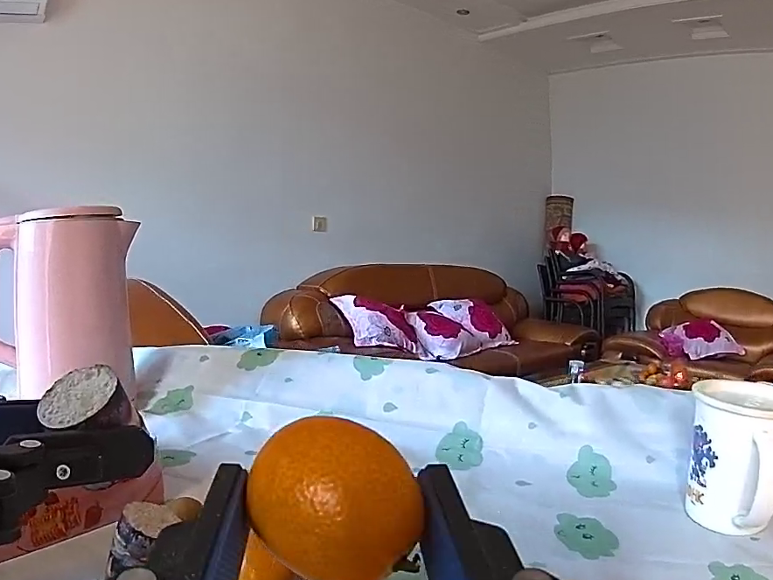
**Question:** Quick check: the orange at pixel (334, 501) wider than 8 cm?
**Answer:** No.

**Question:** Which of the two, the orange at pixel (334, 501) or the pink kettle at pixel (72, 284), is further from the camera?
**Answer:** The pink kettle.

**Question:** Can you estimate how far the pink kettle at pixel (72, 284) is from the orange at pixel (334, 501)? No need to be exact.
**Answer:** About 49 cm.

